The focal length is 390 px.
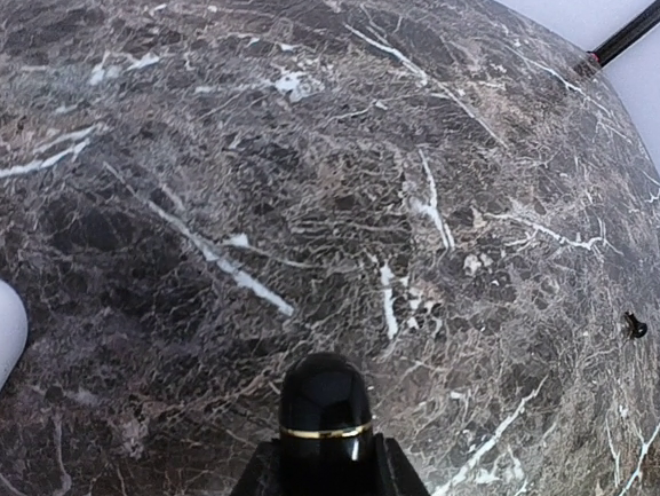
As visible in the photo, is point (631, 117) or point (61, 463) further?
point (631, 117)

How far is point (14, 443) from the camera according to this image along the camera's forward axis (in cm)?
10.8

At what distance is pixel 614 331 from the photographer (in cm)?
29.1

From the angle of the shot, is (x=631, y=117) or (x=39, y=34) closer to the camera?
(x=39, y=34)

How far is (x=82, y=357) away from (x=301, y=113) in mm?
175

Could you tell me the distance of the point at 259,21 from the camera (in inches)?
9.50

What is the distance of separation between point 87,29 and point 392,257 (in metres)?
0.234

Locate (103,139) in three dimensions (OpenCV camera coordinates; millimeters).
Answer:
(-113, -55, 168)

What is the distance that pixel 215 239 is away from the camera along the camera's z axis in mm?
176

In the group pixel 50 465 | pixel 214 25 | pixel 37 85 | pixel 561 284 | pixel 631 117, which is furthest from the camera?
pixel 631 117

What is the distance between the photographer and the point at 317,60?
9.75 inches

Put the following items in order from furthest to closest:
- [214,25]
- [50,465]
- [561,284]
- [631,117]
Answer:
[631,117] → [561,284] → [214,25] → [50,465]

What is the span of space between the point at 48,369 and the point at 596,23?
913 mm

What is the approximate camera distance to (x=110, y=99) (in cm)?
17.7

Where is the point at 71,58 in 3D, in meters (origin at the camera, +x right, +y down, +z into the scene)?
(-0.149, -0.109, 0.174)

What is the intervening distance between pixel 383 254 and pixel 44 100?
0.675 ft

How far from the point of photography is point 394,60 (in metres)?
0.283

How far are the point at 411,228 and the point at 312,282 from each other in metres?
0.072

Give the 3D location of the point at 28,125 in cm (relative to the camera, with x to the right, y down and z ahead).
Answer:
(-15.4, -6.3, 15.3)

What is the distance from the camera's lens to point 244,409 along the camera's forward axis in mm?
154

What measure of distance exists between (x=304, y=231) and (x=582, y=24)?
0.744 m

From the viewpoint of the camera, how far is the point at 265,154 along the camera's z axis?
0.668ft
